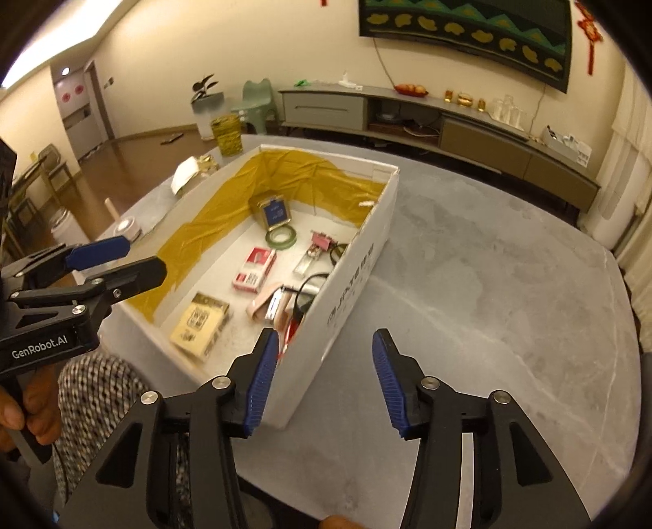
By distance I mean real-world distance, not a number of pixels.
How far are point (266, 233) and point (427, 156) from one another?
1511 millimetres

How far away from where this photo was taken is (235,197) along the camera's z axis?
1.144 feet

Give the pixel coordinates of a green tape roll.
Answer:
(281, 237)

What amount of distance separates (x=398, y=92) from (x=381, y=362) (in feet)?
5.771

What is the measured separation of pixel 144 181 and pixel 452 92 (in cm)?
250.8

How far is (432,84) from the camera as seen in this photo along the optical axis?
1233 millimetres

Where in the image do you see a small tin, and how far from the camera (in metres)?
(275, 212), 0.372 metres

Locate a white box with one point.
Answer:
[359,261]

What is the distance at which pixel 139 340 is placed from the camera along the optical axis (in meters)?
0.273

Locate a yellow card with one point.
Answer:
(200,322)

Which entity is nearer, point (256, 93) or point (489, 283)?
point (489, 283)

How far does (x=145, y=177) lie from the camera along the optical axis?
1741mm

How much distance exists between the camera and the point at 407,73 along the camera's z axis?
4.102 feet

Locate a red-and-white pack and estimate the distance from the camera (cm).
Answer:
(255, 269), 33.0 cm

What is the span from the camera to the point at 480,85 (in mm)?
1068

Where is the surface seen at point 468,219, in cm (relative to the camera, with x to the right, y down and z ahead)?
(27.1, -9.2, 40.4)

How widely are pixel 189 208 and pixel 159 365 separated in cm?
20.7

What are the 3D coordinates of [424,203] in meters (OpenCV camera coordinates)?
(0.193, -0.125, 0.437)

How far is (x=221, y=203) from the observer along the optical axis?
1.088ft

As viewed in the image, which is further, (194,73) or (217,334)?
(194,73)

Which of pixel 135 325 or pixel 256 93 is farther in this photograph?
pixel 256 93

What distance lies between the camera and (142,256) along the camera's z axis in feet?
0.771
